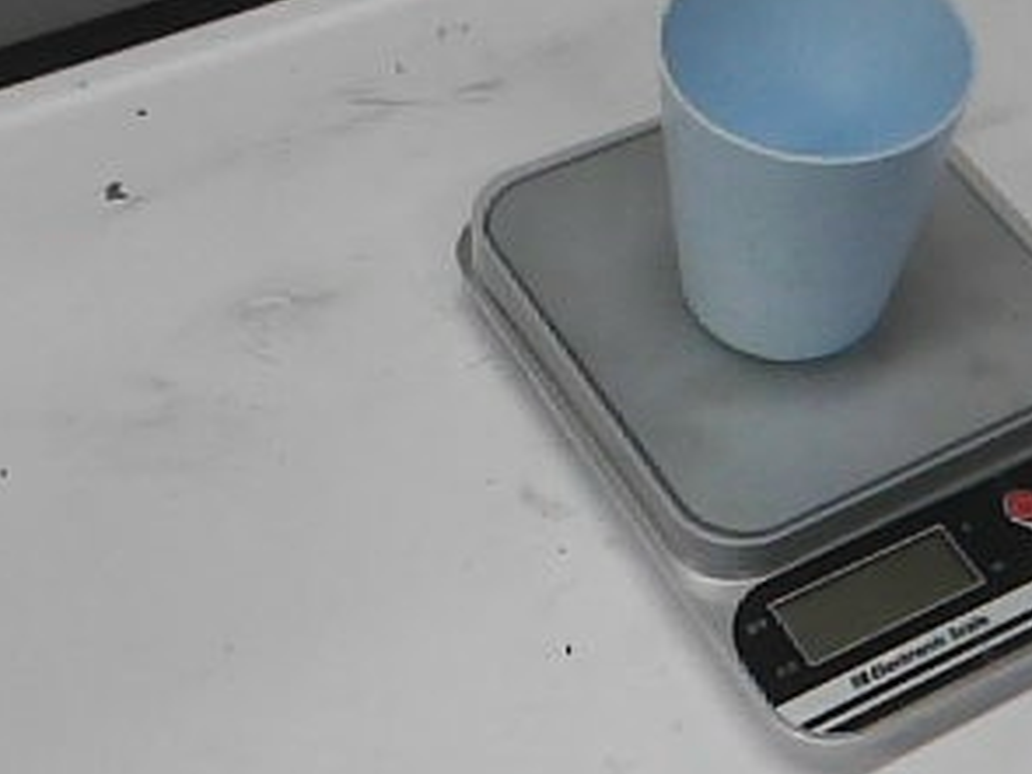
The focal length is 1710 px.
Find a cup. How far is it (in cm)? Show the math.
Pixel: (816, 61)
Edge pixels: (666, 150), (946, 150)
Span in pixels = 946 − 666 = 280 px
Physical span ≈ 6.6 cm
Distance = focal length × physical span / span in pixels = 1710 × 6.6 / 280 = 40.3 cm
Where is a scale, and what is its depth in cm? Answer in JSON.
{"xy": [900, 530], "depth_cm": 45.0}
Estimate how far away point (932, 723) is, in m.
0.44
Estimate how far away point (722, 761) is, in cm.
43.3
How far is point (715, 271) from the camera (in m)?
0.43
